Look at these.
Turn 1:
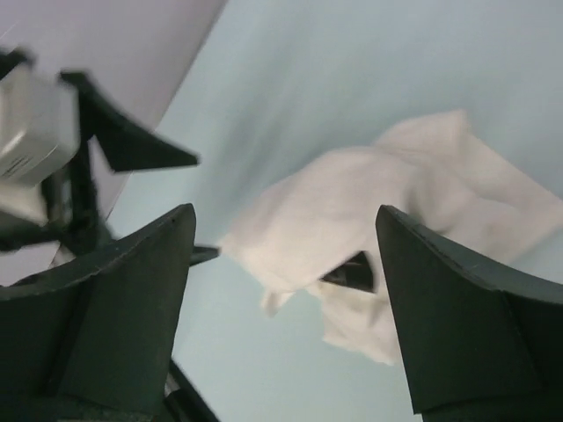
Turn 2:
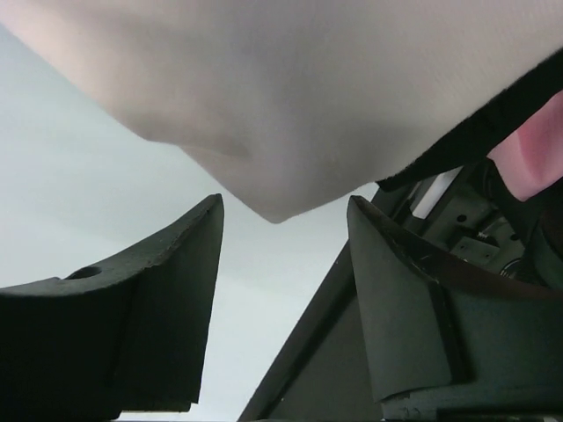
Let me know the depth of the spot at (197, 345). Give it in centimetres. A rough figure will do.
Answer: roughly 11 centimeters
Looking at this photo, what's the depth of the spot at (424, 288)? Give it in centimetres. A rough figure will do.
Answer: roughly 7 centimeters
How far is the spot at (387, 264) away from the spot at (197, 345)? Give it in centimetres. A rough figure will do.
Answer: roughly 7 centimeters
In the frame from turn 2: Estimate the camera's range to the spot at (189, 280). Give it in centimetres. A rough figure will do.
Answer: roughly 10 centimeters
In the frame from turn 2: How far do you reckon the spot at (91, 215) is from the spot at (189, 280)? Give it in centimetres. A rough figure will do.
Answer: roughly 18 centimeters
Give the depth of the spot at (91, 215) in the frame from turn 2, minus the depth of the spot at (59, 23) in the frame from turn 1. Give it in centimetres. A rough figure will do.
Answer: -22 centimeters
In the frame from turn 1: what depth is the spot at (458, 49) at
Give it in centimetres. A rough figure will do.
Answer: roughly 38 centimeters
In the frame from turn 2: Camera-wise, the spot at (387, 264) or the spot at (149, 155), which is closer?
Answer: the spot at (387, 264)
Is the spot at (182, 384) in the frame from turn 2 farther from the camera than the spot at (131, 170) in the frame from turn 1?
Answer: no
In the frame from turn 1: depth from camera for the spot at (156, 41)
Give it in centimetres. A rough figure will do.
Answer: roughly 56 centimeters
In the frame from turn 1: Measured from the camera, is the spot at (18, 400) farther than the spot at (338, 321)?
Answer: no
